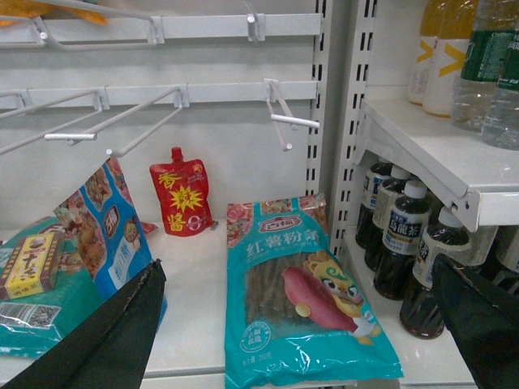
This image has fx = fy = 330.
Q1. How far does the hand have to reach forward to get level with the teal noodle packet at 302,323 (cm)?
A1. 19.5 cm

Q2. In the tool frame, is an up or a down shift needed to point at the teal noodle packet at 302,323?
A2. Down

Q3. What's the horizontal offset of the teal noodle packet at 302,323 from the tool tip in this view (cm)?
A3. Right: 3.6 cm

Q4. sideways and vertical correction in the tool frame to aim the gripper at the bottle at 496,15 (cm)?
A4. Right: 25.4 cm, up: 6.5 cm

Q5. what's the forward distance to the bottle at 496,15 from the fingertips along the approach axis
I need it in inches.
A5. 13.6 in

